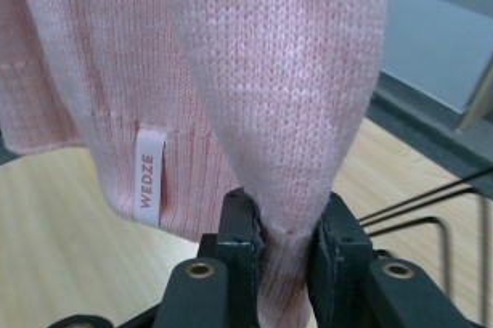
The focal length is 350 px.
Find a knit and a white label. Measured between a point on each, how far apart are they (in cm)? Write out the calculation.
Knit: at (283, 266), depth ≈ 9.2 cm
White label: at (150, 175), depth ≈ 15.1 cm
Difference in the image plane ≈ 5.8 cm
Depth difference = 15.1 - 9.2 = 5.9 cm
Straight-line distance = sqrt(difference in the image plane^2 + depth difference^2) = sqrt(5.8^2 + 5.9^2) = 8.3 cm
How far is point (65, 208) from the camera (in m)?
0.401
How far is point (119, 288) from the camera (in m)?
0.334
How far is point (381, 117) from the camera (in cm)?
143.1
